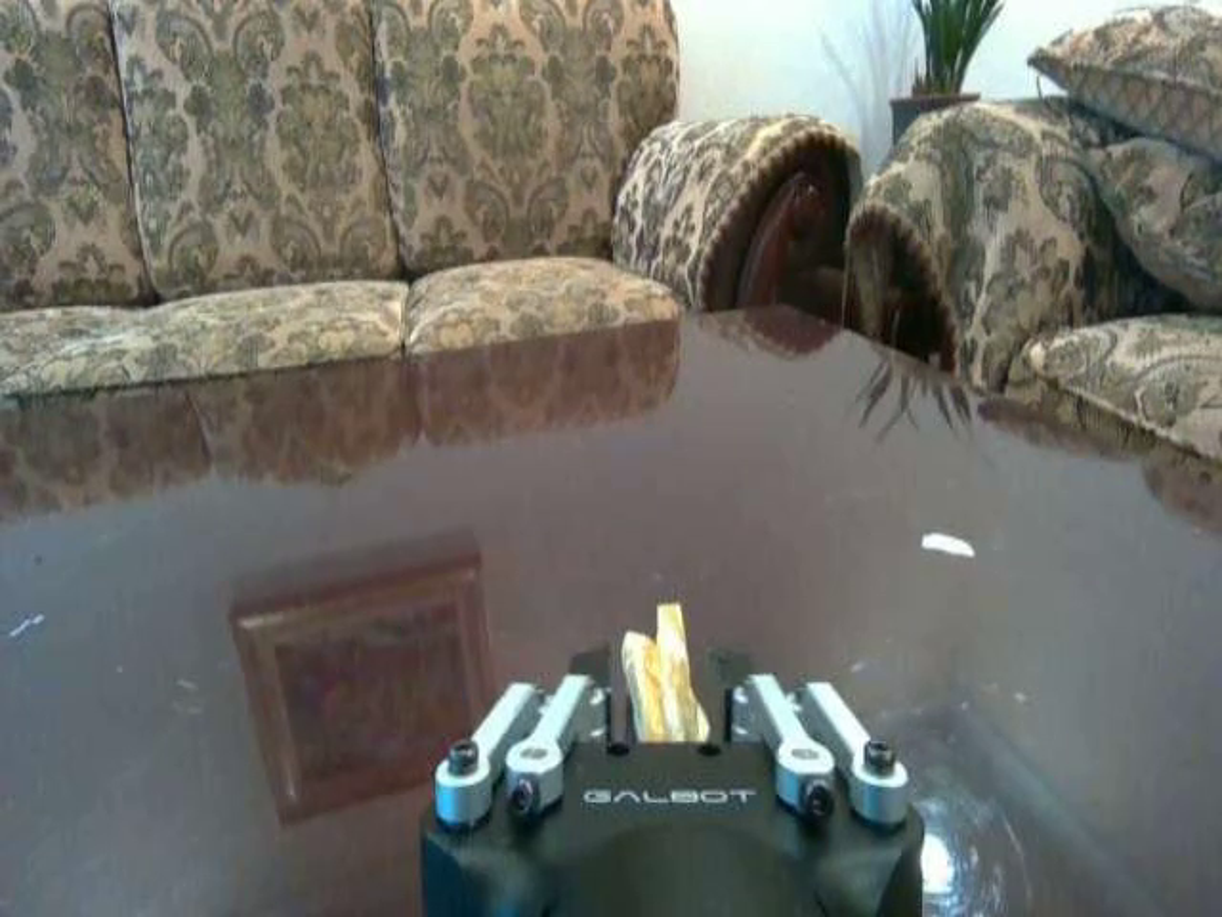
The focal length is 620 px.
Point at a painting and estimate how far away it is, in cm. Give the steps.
Position in the image: (367, 669)
Edges: (252, 714), (485, 662)
Apparent size = sqrt((485 - 252)**2 + (714 - 662)**2) = 239 px
True size ~ 8.6 cm
Distance = focal length * true size / apparent size = 620 * 8.6 / 239 = 22.3 cm
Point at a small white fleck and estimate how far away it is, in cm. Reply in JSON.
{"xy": [940, 543], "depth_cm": 30.3}
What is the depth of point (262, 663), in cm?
25.3
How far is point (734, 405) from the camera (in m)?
0.483
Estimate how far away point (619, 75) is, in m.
1.551
